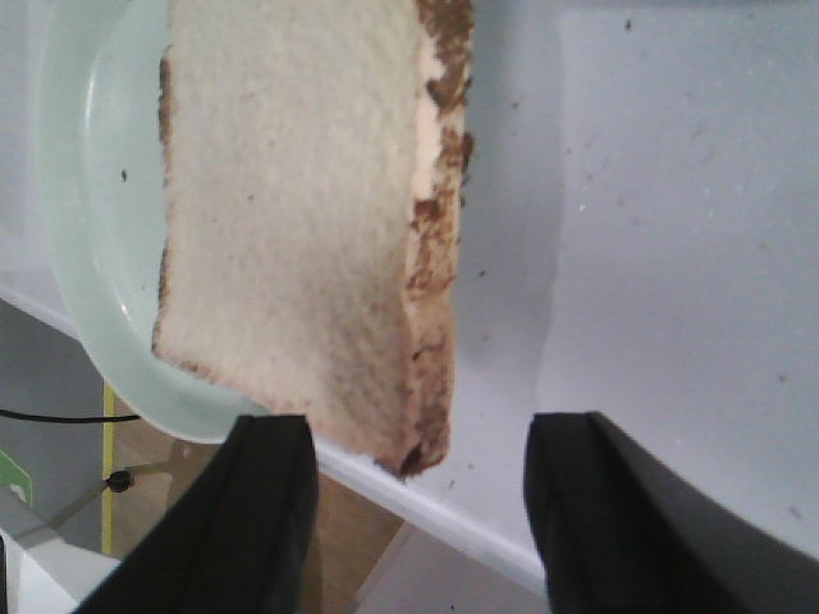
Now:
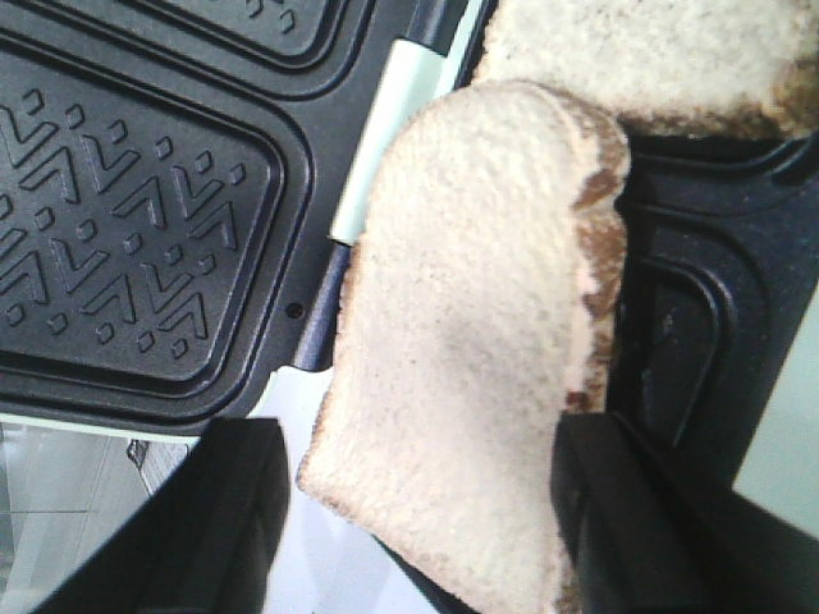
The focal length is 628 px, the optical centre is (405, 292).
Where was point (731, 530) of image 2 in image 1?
on the gripper
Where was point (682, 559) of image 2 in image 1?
on the gripper
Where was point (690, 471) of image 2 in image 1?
on the gripper
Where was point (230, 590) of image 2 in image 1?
on the gripper
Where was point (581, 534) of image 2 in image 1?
on the gripper
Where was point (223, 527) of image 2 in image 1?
on the gripper
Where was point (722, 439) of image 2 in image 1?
out of view
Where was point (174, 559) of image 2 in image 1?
on the gripper
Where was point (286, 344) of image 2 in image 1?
out of view
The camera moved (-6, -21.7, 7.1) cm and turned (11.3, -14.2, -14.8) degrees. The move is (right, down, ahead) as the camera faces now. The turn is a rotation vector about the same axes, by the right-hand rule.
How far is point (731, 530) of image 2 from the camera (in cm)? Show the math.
Match in image 1: it moves with the camera, so can't triangulate
Estimated depth ≈ 7.7 cm
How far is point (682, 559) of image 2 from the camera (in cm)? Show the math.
Match in image 1: it moves with the camera, so can't triangulate
Estimated depth ≈ 7.7 cm
